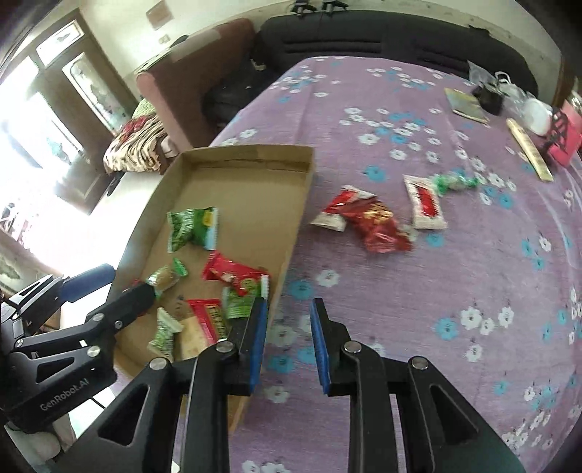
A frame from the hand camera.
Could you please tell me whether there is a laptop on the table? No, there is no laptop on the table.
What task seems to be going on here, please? Sorting snack packets into a box
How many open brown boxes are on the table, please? There is one open brown box.
Estimate depth: point (346, 372). [cm] Leave out the unit. 6.9
Please estimate how far the desk at (454, 291) lies from point (122, 114). [cm] Leave out the unit. 338.0
